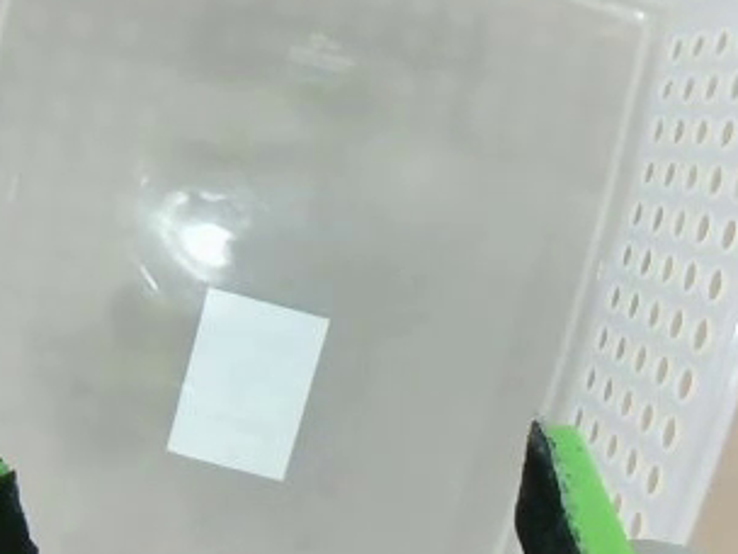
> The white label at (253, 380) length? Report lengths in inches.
2.0 inches.
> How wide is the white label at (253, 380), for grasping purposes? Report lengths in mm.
36 millimeters.
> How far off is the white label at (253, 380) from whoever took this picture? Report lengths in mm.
254 millimeters.
